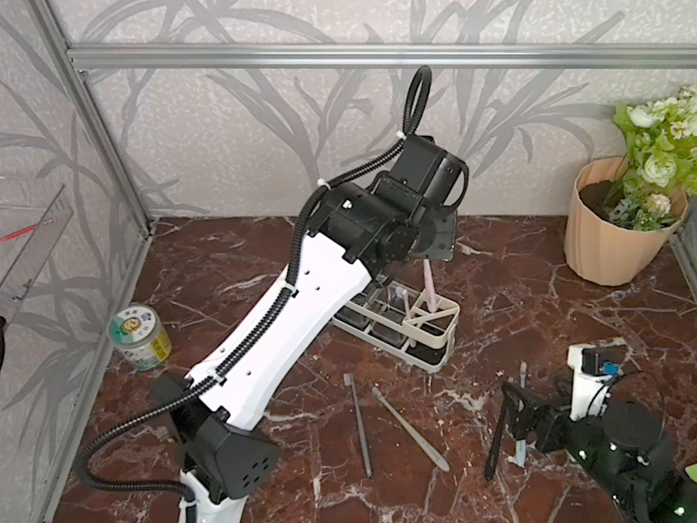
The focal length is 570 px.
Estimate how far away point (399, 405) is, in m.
0.96
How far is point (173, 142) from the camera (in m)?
1.11
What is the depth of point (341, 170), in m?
1.18
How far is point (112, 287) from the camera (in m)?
1.16
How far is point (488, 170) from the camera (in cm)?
118.5
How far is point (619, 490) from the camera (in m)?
0.63
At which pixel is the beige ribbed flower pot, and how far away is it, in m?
(599, 249), 1.025 m
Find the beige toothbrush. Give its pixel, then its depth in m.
(434, 454), 0.891 m
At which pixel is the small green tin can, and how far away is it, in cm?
(136, 332), 95.4 cm
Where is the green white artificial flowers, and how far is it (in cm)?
(671, 159), 93.3 cm
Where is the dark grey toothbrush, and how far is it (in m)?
(348, 381), 0.980 m
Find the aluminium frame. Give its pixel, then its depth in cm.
(639, 54), 97.6 cm
